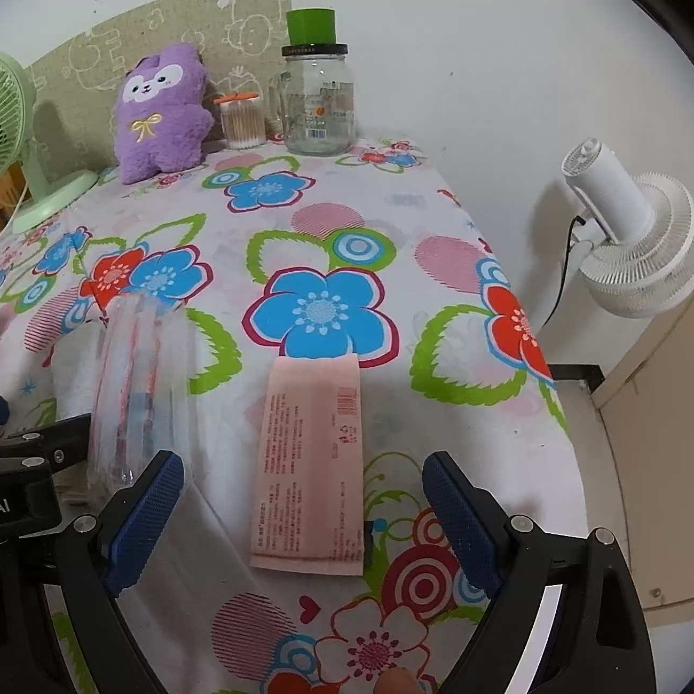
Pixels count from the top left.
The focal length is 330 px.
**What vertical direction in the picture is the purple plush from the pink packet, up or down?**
up

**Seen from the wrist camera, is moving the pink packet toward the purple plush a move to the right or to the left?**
left

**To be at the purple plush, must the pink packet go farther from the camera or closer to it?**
farther

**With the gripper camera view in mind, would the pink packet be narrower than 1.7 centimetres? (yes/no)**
no

